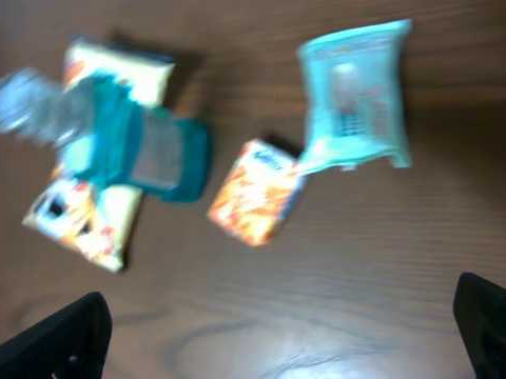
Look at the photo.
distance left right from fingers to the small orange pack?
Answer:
left: 0.7 cm
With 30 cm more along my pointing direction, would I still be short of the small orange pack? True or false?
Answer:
false
